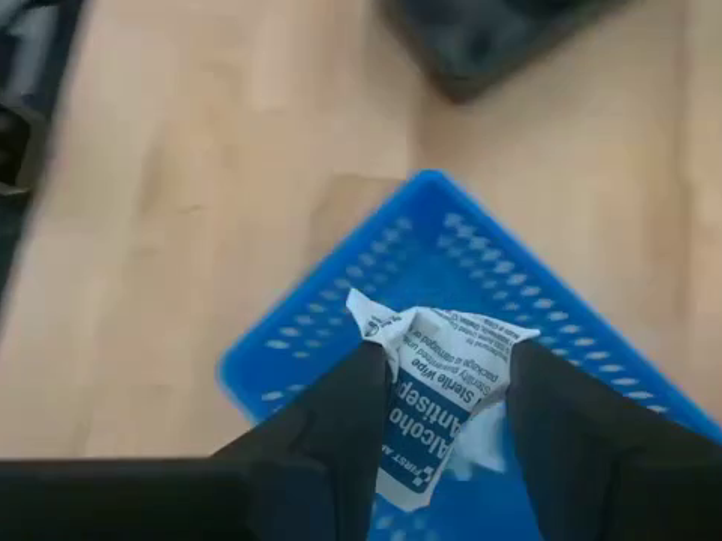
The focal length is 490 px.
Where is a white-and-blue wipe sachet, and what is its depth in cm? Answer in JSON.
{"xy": [433, 382], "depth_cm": 10.3}
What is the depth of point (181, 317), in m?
0.24
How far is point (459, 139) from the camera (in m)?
0.25
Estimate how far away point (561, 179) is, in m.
0.24
